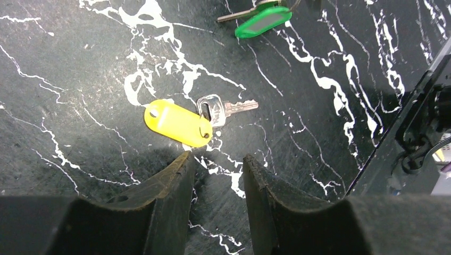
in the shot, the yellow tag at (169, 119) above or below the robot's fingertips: above
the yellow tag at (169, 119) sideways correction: left by 3.2 centimeters
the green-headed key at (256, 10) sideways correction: right by 2.8 centimeters
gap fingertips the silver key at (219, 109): 4.3 centimeters
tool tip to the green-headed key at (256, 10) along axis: 9.1 centimeters
